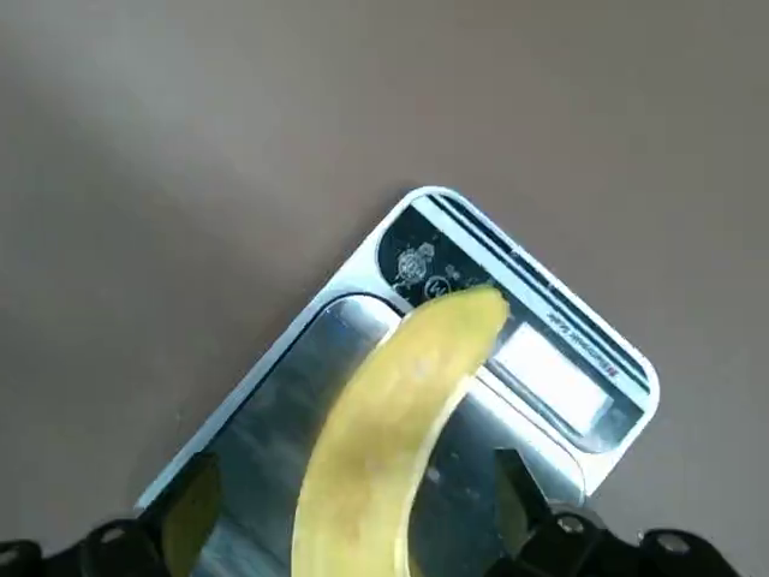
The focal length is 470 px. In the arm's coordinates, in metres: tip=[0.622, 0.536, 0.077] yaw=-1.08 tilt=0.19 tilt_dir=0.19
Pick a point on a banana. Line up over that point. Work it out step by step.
Banana: at (386, 421)
Spot straight below the gripper: (360, 453)
Gap right in the image ~ 0.009 m
Gap up in the image ~ 0.010 m
Image right, in the arm's axes = (cos(yaw), sin(yaw)) = (cos(-1.08), sin(-1.08)) = (0.471, -0.882)
Image up, in the arm's axes = (-sin(yaw), cos(yaw)) = (0.882, 0.471)
Move = gap right * image right + gap up * image up = 0.009 * (0.471, -0.882) + 0.010 * (0.882, 0.471) = (0.013, -0.003) m
Goal = tip + move = (0.622, 0.536) + (0.013, -0.003) = (0.635, 0.533) m
Length of the move = sqrt(0.013**2 + (-0.003)**2) = 0.013 m
Already lined up (within 0.02 m)? 0.013 < 0.02, so yes
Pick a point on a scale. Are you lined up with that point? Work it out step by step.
Scale: at (565, 393)
Spot straight below the gripper: (360, 453)
Gap right in the image ~ 0.088 m
Gap up in the image ~ 0.012 m
Image right, in the arm's axes = (cos(yaw), sin(yaw)) = (cos(-1.08), sin(-1.08)) = (0.471, -0.882)
Image up, in the arm's axes = (-sin(yaw), cos(yaw)) = (0.882, 0.471)
Move = gap right * image right + gap up * image up = 0.088 * (0.471, -0.882) + 0.012 * (0.882, 0.471) = (0.052, -0.072) m
Goal = tip + move = (0.622, 0.536) + (0.052, -0.072) = (0.674, 0.464) m
Length of the move = sqrt(0.052**2 + (-0.072)**2) = 0.089 m
Lined up (within 0.02 m)? 0.089 >= 0.02, so no
